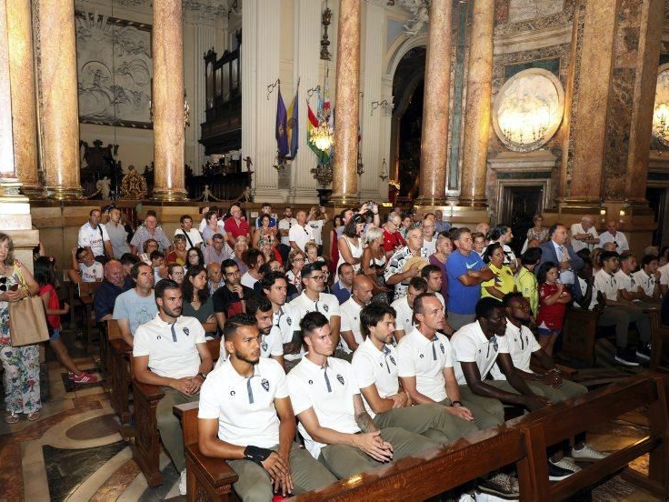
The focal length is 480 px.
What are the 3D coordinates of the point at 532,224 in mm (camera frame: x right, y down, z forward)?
(5475, -743, 13365)

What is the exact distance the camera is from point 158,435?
389 cm

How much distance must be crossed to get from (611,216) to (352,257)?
7404 mm

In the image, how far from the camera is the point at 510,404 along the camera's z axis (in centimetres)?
416

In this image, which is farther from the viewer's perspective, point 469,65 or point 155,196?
point 469,65

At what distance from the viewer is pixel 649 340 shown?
23.5ft

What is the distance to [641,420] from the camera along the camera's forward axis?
5133mm

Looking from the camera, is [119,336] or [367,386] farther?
[119,336]

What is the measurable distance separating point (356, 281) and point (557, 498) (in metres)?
2.61

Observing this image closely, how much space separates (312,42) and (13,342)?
13.7m

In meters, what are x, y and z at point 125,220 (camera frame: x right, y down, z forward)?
(-4.59, -0.67, 10.54)

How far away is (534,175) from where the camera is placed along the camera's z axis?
13.0m

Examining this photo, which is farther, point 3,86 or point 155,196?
point 155,196

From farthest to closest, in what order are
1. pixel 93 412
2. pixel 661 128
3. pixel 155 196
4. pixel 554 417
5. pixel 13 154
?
pixel 661 128 → pixel 155 196 → pixel 13 154 → pixel 93 412 → pixel 554 417

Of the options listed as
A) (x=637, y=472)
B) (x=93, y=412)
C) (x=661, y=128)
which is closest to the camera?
(x=637, y=472)

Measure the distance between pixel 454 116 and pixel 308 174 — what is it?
4.97 metres

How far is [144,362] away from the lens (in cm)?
395

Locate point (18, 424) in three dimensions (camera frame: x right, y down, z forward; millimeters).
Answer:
(-3062, 1679, 4631)

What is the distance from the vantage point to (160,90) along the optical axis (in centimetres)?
1011

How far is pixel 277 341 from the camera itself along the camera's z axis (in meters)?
4.33

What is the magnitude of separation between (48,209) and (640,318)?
9871mm

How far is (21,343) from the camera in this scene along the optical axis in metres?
4.54

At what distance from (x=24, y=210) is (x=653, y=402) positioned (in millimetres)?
6774
